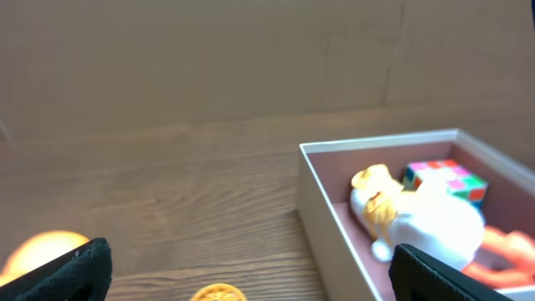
[request] How far must the jaws travel forward to reach the level of the yellow disc located at 219,297? [mm]
[reply] approx. 90 mm
[request] How far sideways must you move the gripper to be aligned with the white toy? [mm]
[reply] 147 mm right
[request] Forward gap along the tool axis between gripper tips and the multicoloured puzzle cube? [mm]
[reply] approx. 177 mm
[request] Distance from the jaw tips to the white toy along the approach axis? [mm]
[reply] approx. 124 mm
[request] right shift needed to reach the multicoloured puzzle cube? Write 1 for yes and 0 for no.
[reply] 1
